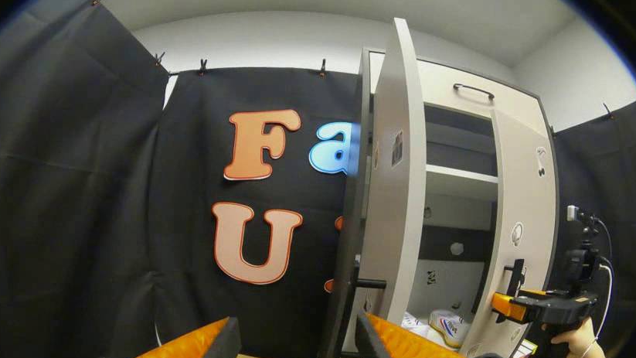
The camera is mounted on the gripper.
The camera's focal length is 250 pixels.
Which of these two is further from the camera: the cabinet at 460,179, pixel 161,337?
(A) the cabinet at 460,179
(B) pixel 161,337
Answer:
B
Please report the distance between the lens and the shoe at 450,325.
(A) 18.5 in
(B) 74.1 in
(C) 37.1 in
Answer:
A
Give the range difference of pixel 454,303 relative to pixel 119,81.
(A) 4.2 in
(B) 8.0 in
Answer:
A
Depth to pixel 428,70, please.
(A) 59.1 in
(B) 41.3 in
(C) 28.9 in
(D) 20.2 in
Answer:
D
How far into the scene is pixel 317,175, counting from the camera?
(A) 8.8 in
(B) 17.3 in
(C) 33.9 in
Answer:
C
